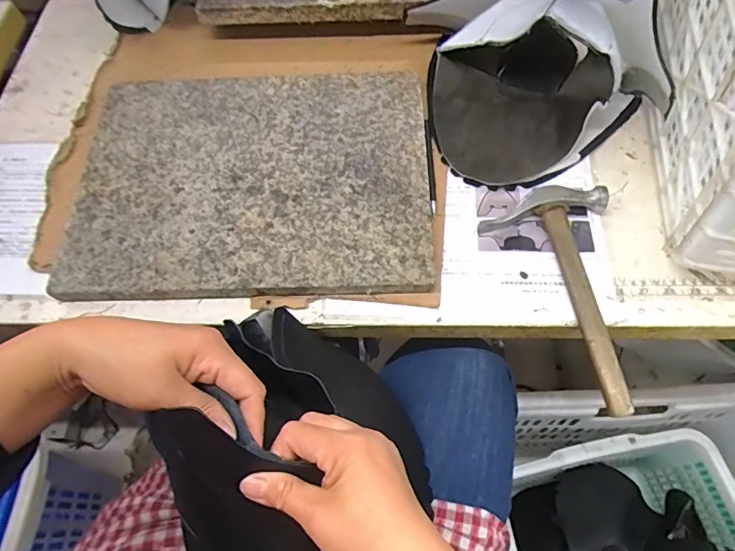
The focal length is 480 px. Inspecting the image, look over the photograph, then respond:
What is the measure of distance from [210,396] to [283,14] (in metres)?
0.536

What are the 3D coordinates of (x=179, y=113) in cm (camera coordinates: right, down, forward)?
(-23.6, -20.3, 60.5)

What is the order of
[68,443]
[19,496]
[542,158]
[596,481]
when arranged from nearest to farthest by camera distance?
[542,158], [19,496], [596,481], [68,443]

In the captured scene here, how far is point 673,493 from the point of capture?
0.876 meters

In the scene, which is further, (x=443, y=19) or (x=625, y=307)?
(x=443, y=19)

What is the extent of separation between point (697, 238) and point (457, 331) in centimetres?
23.6

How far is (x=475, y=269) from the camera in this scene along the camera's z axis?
51.7 centimetres

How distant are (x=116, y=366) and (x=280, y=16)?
536mm

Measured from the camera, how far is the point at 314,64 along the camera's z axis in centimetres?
68.7

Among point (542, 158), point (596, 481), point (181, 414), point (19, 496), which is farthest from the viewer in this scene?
point (596, 481)

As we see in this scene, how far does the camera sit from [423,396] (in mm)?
528

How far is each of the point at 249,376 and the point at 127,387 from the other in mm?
74

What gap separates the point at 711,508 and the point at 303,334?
84.7 cm

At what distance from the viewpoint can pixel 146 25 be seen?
2.347ft

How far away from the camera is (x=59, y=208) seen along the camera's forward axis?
1.827ft

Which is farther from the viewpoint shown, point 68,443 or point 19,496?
point 68,443

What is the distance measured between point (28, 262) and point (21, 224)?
57mm

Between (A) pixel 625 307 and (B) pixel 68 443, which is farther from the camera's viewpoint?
(B) pixel 68 443

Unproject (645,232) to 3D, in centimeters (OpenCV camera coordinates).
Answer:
(30.1, -4.6, 52.3)

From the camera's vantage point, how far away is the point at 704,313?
1.577 feet

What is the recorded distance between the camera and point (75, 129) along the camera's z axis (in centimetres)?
61.8

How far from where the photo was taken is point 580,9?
521 millimetres

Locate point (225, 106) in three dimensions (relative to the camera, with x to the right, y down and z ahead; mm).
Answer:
(-178, -212, 604)
